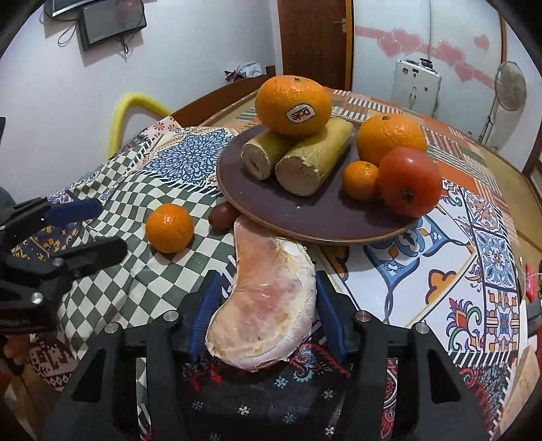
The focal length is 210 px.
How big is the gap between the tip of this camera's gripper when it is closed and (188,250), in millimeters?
64

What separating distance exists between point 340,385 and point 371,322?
0.048 m

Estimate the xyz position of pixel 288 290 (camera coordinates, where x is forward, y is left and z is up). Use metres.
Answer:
(0.098, -0.012, -0.032)

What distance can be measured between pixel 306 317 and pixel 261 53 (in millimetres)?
2638

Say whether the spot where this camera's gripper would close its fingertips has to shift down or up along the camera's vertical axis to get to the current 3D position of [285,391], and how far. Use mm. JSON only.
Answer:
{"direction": "down", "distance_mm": 50}

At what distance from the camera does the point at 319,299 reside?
0.321 feet

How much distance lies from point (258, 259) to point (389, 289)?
0.087 metres

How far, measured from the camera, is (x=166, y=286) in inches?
5.06

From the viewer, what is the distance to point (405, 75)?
3.132 ft

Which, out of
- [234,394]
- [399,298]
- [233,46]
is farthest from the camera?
[233,46]

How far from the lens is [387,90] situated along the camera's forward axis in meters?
1.365

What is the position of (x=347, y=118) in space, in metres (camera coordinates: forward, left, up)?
(0.705, -0.326, 0.422)

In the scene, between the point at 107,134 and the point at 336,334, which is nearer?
the point at 336,334

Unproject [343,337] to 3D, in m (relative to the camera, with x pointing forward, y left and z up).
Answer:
(0.066, -0.029, -0.042)

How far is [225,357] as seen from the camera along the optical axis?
7.3 cm

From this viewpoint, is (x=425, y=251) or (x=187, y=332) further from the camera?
(x=425, y=251)

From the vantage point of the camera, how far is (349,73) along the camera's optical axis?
56.04 inches

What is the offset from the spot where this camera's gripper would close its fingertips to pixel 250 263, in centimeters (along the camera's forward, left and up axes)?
(-1.1, 0.9, 1.5)

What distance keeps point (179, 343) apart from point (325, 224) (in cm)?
11.3

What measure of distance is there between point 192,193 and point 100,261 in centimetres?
11.9

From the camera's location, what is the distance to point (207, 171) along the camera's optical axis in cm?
22.0

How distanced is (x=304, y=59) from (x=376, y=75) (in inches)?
42.50

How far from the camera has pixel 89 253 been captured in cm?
8.7

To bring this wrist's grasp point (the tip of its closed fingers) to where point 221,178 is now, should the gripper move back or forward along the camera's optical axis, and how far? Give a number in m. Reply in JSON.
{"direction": "forward", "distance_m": 0.035}

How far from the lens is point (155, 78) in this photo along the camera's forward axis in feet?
3.170

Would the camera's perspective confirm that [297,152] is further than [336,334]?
Yes

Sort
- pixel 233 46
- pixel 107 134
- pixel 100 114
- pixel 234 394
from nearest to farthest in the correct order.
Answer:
pixel 234 394 → pixel 100 114 → pixel 107 134 → pixel 233 46
